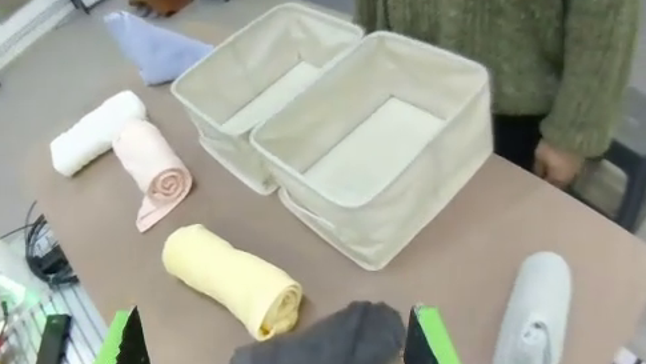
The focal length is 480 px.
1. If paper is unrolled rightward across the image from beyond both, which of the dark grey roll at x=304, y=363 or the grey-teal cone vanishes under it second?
the grey-teal cone
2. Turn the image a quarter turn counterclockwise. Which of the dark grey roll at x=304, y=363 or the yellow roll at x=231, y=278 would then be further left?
the yellow roll
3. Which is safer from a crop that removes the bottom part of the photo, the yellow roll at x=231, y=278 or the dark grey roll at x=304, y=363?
the yellow roll
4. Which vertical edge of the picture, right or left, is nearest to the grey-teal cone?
right
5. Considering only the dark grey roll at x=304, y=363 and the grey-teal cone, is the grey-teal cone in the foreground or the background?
the foreground
